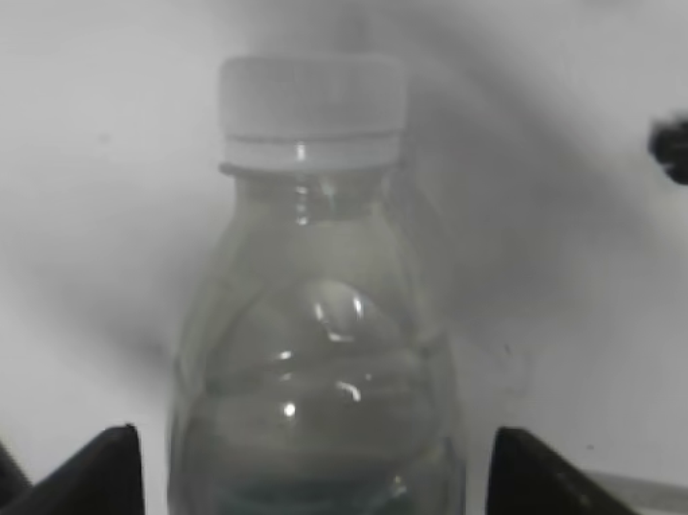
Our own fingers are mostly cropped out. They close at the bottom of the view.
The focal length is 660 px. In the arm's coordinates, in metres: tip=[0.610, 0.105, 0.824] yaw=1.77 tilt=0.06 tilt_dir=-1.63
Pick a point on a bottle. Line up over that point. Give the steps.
Bottle: at (318, 402)
Where the gripper would land: (320, 401)
Gap right in the image ≈ -0.001 m
Gap up in the image ≈ -0.001 m
Image right, in the arm's axes = (cos(yaw), sin(yaw)) = (cos(1.77), sin(1.77)) = (-0.198, 0.980)
Image up, in the arm's axes = (-sin(yaw), cos(yaw)) = (-0.980, -0.198)
Move = gap right · image right + gap up · image up = -0.001 · (-0.198, 0.980) + (-0.001) · (-0.980, -0.198) = (0.001, -0.001) m
Goal = tip + move = (0.610, 0.105) + (0.001, -0.001) = (0.611, 0.104) m
Distance to move = √(0.001² + (-0.001)²) = 0.001 m
Lined up before moving (within 0.02 m)? 0.001 < 0.02, so yes
